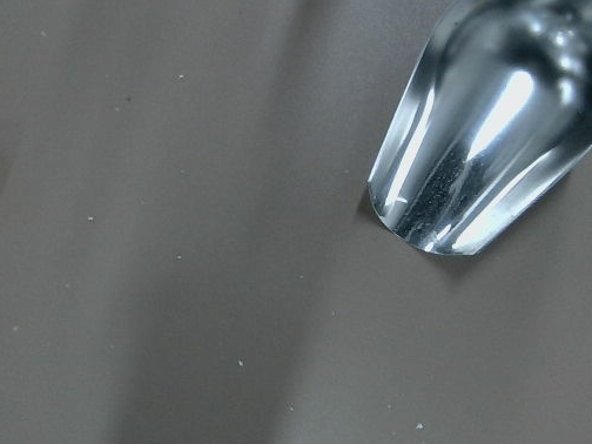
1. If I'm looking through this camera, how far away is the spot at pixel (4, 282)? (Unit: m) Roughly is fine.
0.31
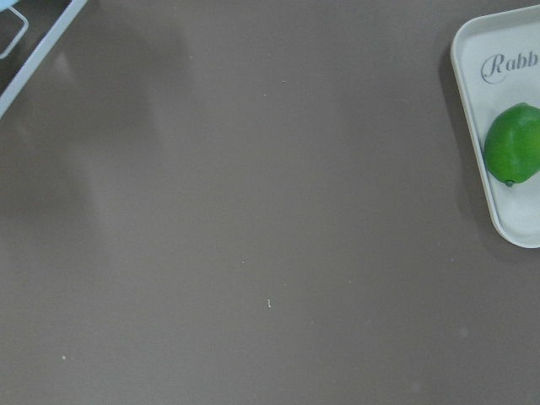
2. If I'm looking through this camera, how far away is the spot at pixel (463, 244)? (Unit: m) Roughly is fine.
0.36
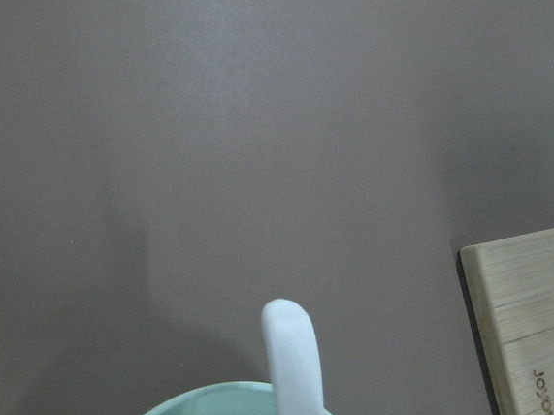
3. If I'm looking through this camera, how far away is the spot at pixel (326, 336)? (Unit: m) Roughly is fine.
0.26
